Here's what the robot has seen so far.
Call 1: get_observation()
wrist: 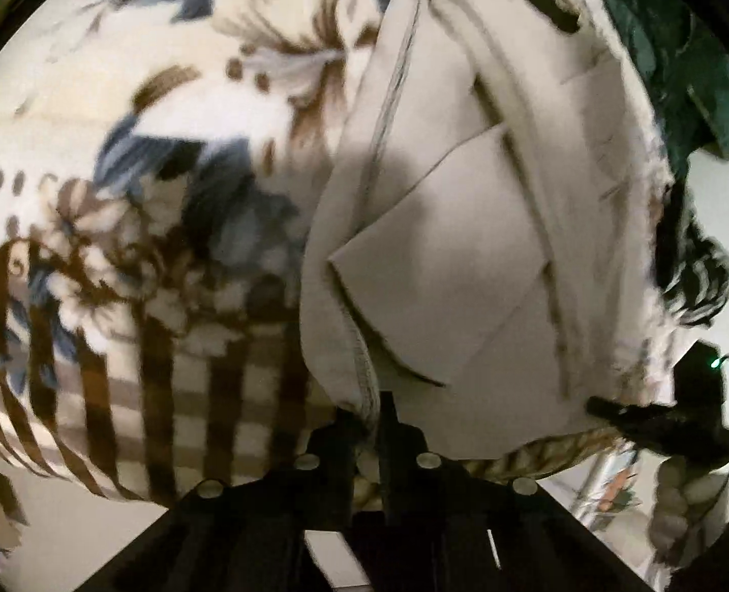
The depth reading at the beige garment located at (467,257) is 0.17 m.
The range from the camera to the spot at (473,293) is 0.17 m.
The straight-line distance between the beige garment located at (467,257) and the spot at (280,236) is 0.10 m.
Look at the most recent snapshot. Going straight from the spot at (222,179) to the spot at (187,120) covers 0.03 m.
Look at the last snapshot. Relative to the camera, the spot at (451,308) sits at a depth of 0.17 m.
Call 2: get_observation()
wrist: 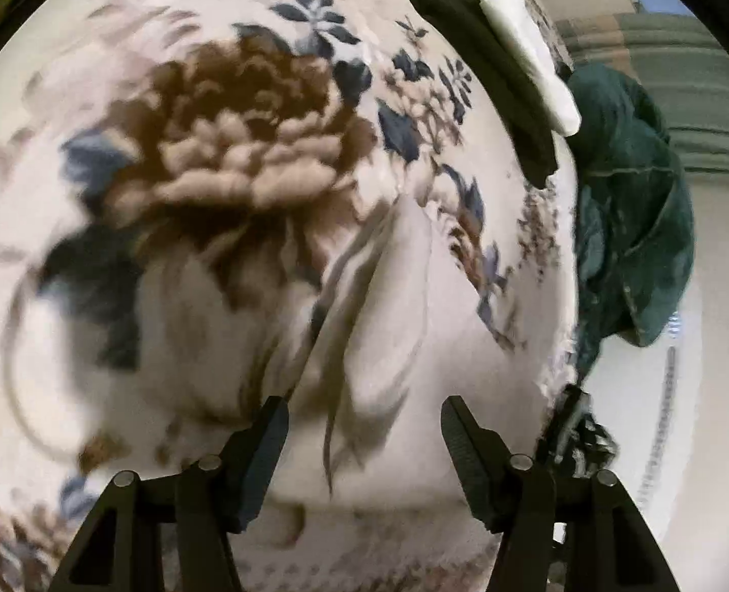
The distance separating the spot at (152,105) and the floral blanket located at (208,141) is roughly 0.03 m.
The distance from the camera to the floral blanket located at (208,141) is 0.12 m.
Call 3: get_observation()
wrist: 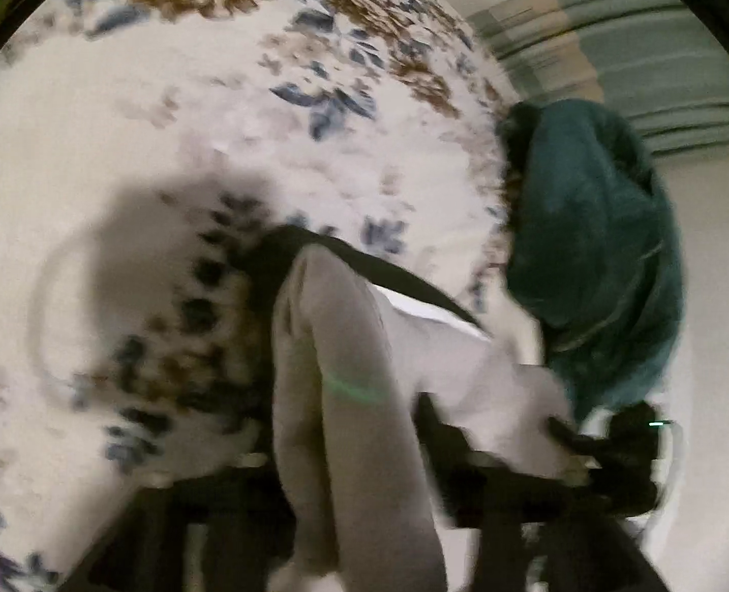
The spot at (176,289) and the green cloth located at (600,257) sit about 0.48 m from each other.
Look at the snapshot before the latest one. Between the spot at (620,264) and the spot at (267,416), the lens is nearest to the spot at (267,416).
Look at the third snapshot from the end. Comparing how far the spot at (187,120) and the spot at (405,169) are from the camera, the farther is the spot at (405,169).
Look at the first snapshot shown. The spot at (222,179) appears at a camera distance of 0.12 m.
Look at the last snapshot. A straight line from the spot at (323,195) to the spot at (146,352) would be 0.15 m long.
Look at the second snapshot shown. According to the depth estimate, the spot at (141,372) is 0.10 m from the camera.
